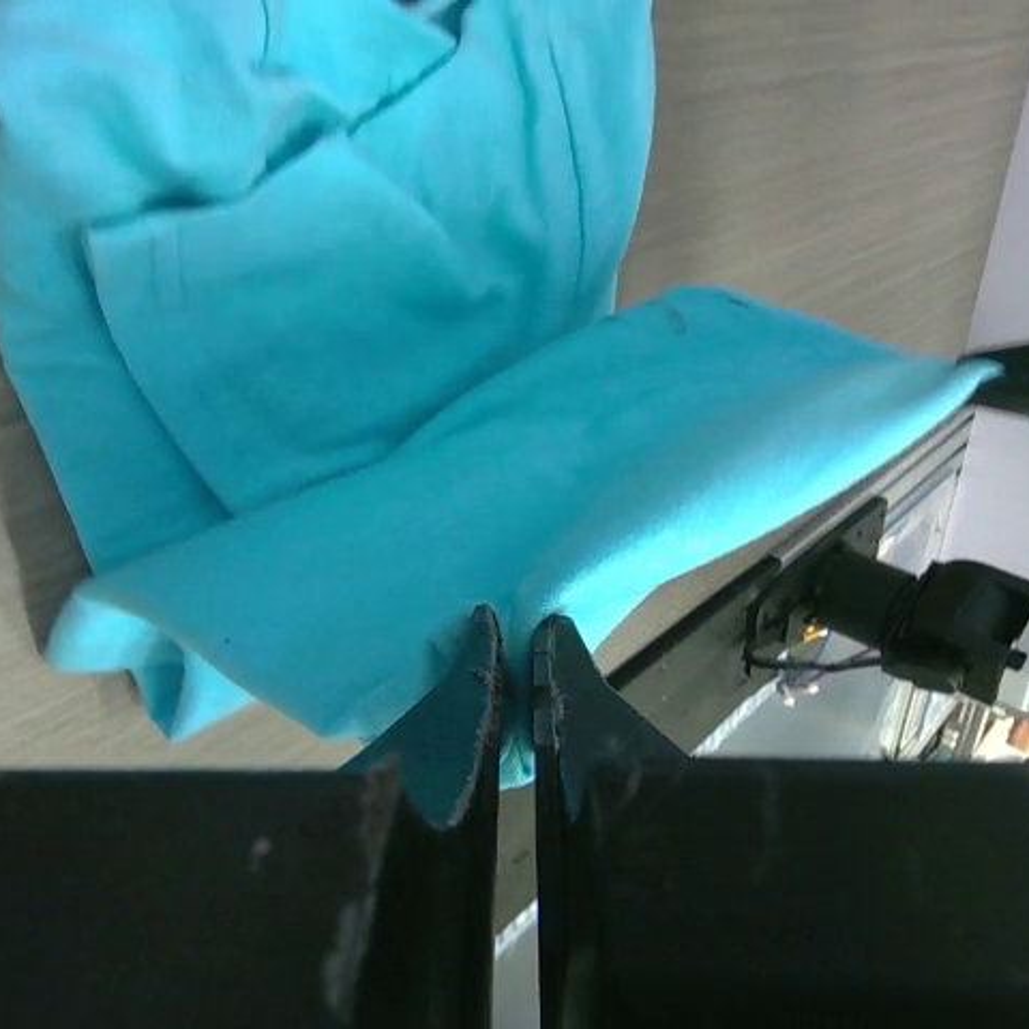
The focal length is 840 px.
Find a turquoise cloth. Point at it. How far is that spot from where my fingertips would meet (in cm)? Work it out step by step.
Where the fingertips would meet: at (525, 622), depth: about 14.9 cm
Turquoise cloth: at (307, 241), depth: about 21.8 cm
Forward = object depth - fingertip depth = 21.8 - 14.9 = 6.9 cm
Right of the fingertips: about -5.8 cm
Down from the fingertips: about -9.0 cm
Total distance = sqrt(forward^2 + right^2 + down^2) = sqrt(6.9^2 + (-5.8)^2 + (-9.0)^2) = 12.7 cm
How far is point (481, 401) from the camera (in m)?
0.262
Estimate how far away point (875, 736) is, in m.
0.948
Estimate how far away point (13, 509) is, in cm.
20.8
